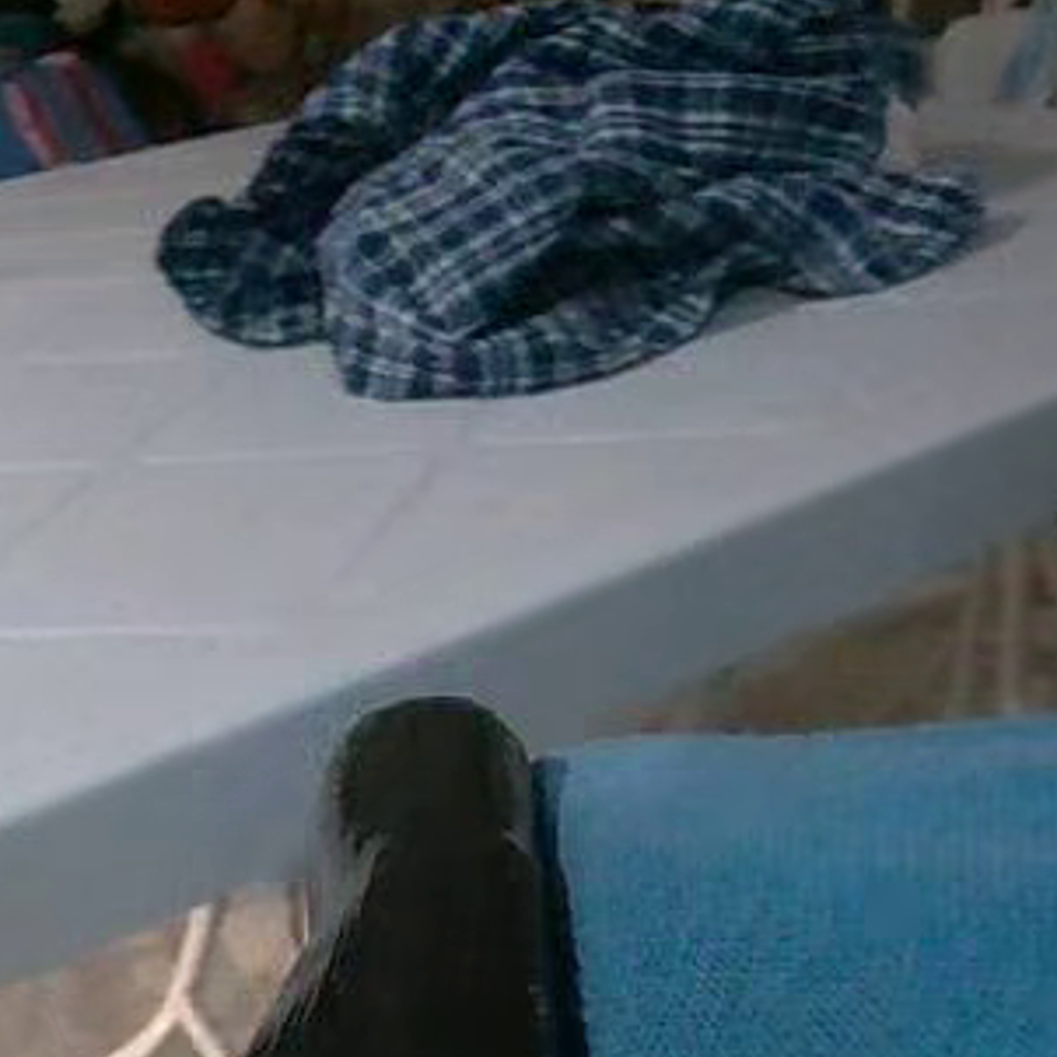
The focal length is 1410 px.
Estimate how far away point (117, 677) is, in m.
0.346
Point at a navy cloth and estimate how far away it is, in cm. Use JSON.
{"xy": [523, 197], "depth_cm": 47.6}
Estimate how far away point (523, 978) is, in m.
0.062
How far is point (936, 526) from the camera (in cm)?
40.5
